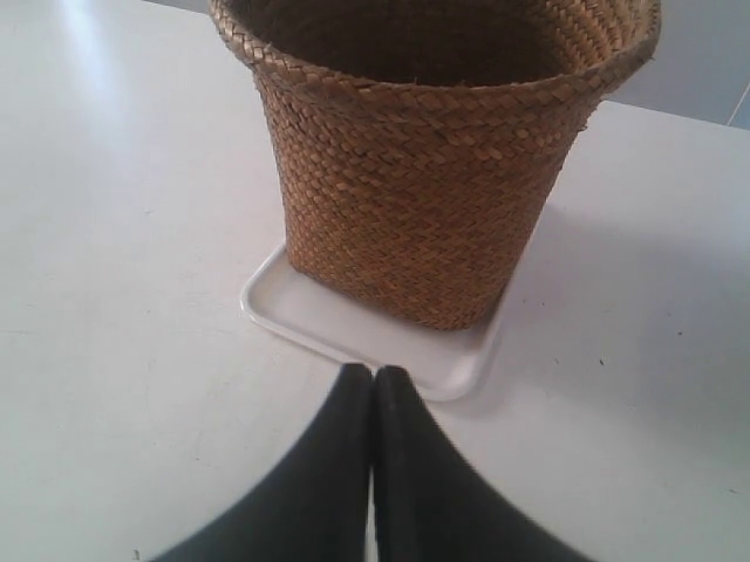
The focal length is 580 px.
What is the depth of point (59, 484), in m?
0.356
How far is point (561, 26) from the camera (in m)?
0.397
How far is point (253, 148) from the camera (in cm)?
60.6
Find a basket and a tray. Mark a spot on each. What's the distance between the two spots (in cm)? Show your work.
Basket: pixel (435, 177), depth ≈ 30.7 cm
Tray: pixel (353, 329), depth ≈ 44.2 cm
Offset across the image ≈ 11.0 cm
Depth offset = 44.2 − 30.7 = 13.5 cm
Total distance = √(offset across the image² + depth offset²) = √(11.0² + 13.5²) = 17.4 cm
